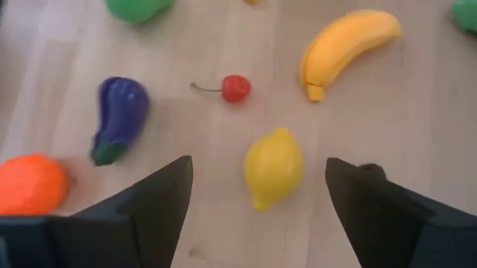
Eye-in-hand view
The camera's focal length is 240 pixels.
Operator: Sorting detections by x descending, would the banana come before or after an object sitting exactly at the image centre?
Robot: before
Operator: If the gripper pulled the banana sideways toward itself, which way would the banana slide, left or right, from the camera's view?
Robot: left
